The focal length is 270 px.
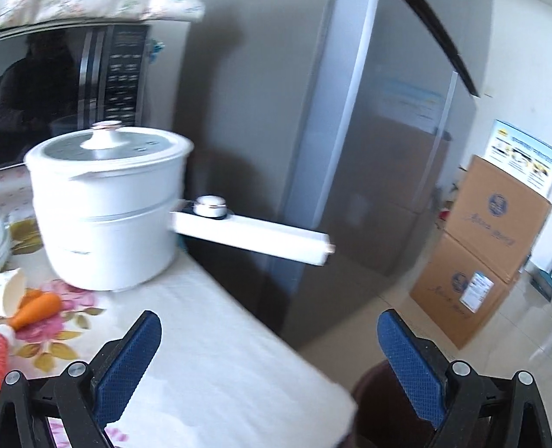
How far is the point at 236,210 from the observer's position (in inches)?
20.66

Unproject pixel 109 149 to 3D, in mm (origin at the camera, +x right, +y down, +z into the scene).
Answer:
(-204, -95, 274)

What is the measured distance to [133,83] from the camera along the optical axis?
0.378 meters

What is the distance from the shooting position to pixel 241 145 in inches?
18.95

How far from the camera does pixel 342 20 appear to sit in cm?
26.7

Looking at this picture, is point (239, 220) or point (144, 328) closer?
point (144, 328)

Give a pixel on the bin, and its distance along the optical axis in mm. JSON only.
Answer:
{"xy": [375, 393], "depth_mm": 364}

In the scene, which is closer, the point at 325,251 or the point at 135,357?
the point at 135,357

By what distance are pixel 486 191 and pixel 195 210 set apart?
33.74 inches

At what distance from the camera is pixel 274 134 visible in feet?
1.336

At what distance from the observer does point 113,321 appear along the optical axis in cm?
26.0

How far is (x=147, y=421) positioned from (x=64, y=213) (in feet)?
0.745

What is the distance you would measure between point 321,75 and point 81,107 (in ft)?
1.310

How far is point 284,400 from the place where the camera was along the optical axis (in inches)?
8.93

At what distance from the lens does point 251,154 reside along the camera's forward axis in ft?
1.509

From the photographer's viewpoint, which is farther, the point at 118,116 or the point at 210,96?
the point at 210,96

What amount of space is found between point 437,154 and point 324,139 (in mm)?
461

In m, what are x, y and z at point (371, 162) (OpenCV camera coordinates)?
(0.149, -0.097, 0.391)
